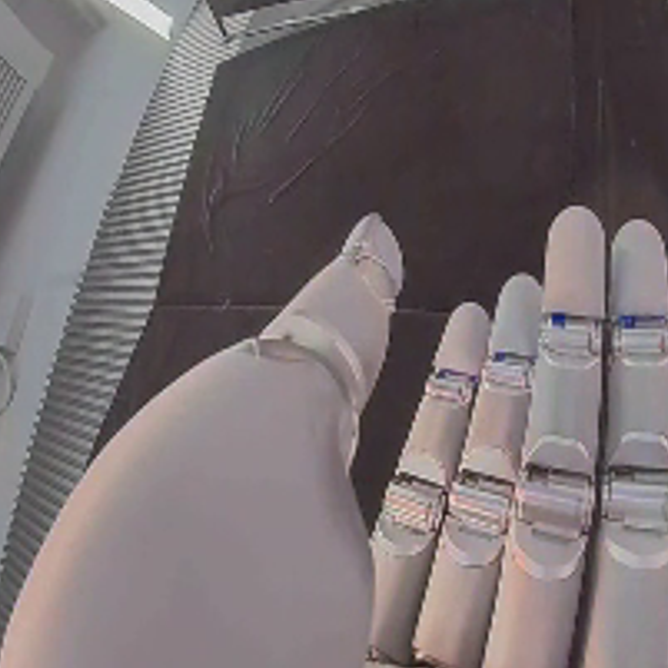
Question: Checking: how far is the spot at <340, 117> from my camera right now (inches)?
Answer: 42.3 in

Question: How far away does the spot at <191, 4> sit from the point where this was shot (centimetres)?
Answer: 178.3 cm

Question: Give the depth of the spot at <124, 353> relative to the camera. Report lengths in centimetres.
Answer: 120.5 cm

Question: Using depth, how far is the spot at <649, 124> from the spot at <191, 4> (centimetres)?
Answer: 182.7 cm

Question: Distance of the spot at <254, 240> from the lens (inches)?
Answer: 42.2 in

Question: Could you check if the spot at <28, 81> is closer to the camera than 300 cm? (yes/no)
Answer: Yes

